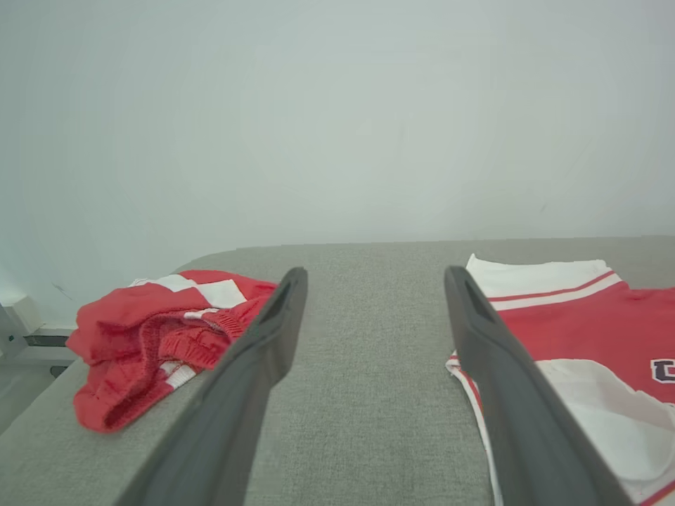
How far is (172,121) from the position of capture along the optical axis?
0.635 metres

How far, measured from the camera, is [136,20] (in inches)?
22.72

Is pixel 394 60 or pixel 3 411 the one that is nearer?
pixel 394 60

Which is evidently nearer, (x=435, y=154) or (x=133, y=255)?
(x=435, y=154)

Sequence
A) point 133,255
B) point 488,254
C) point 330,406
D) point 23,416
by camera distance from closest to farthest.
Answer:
1. point 330,406
2. point 23,416
3. point 488,254
4. point 133,255

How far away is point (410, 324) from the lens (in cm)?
31.1

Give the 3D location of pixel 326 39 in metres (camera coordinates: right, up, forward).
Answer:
(-0.016, 0.336, 0.550)

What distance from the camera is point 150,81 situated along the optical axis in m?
0.613

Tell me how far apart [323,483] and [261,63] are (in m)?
0.595

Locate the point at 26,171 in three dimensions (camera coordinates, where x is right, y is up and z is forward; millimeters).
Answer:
(-612, 160, 715)

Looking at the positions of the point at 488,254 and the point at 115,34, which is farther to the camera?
the point at 115,34

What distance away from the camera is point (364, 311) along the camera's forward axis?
337 mm

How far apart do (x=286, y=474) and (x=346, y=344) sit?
0.113m

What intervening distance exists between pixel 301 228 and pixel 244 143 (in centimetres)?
18.2

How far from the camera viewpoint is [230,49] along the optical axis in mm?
575

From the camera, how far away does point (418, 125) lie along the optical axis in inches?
22.77

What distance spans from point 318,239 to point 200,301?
0.377 m

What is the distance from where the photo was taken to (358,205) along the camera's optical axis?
64.9 centimetres

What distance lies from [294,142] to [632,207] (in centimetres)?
63.3

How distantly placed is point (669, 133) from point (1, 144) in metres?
1.228

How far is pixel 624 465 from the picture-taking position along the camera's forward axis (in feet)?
0.576

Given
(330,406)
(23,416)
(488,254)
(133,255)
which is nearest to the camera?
(330,406)

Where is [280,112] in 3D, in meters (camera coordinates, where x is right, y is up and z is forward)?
(-0.095, 0.238, 0.603)
